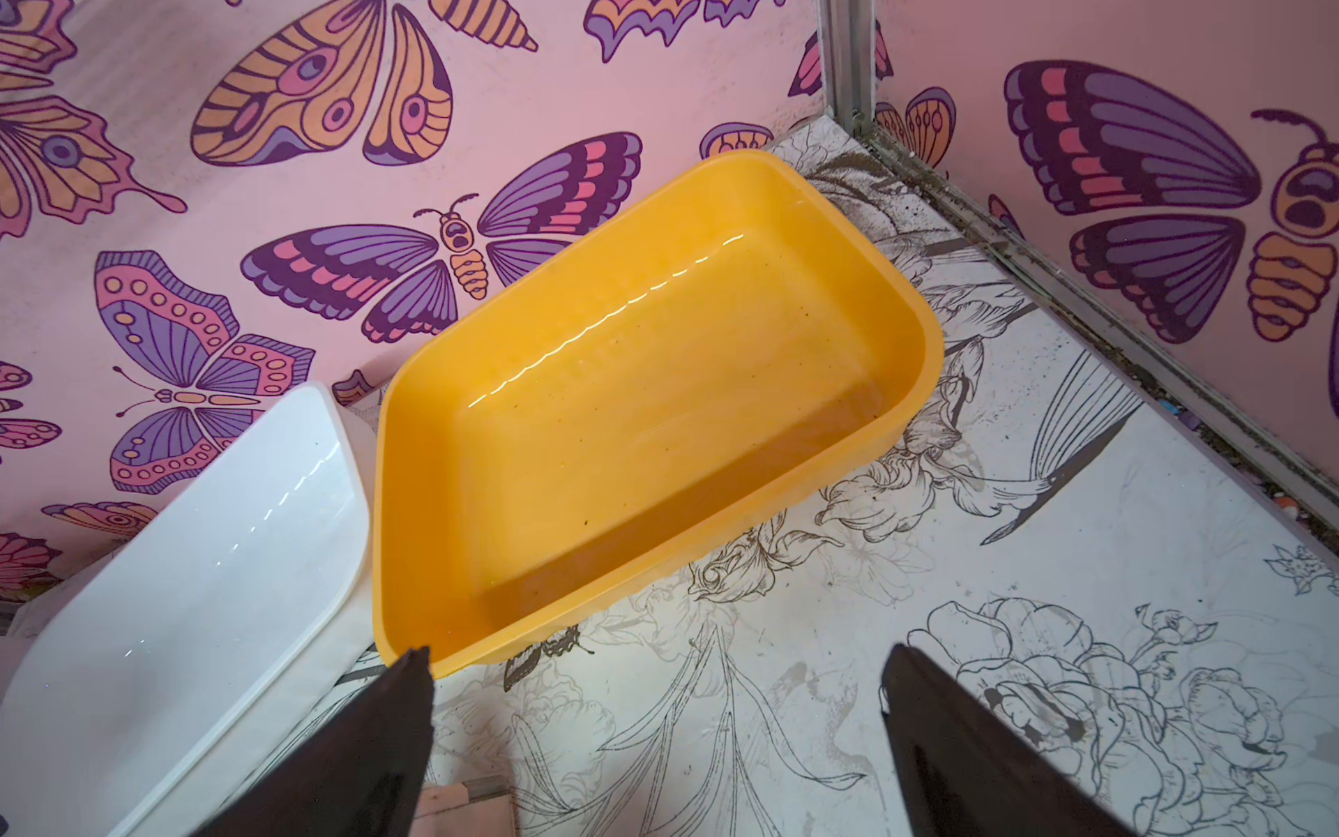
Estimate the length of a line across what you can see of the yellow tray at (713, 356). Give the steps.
True size ~ 35.0 cm
Opposite edges: (373, 545), (883, 257)
Apparent size = sqrt((883 - 373)**2 + (545 - 257)**2) = 586 px
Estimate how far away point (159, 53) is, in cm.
31.8
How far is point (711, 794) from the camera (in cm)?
24.0
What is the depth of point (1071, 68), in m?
0.262
